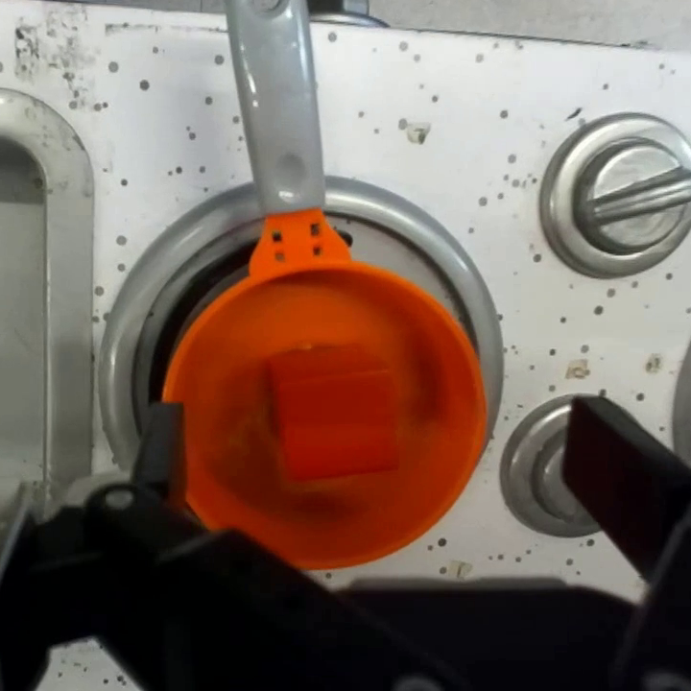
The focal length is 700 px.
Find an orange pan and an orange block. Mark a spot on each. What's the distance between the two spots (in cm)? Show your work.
Orange pan: at (356, 527), depth ≈ 20.6 cm
Orange block: at (335, 415), depth ≈ 19.0 cm
Gap across the image ≈ 3.6 cm
Depth gap = 20.6 − 19.0 = 1.6 cm
Distance = √(gap across the image² + depth gap²) = √(3.6² + 1.6²) = 3.9 cm
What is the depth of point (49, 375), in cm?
23.0
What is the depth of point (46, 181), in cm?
21.9
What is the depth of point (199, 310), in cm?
21.8
